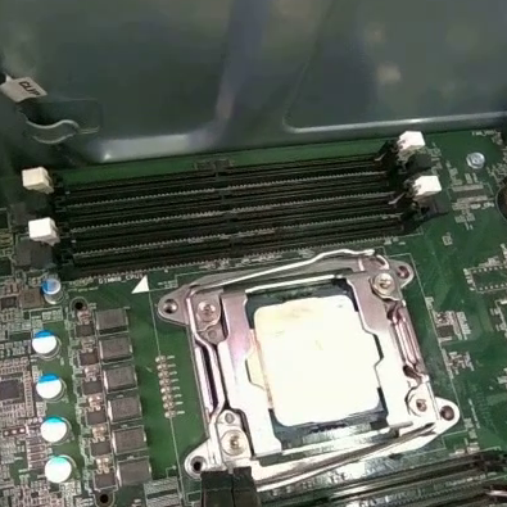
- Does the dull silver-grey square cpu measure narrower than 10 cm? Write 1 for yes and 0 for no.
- 1
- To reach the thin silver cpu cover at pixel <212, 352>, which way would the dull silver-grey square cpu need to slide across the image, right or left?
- left
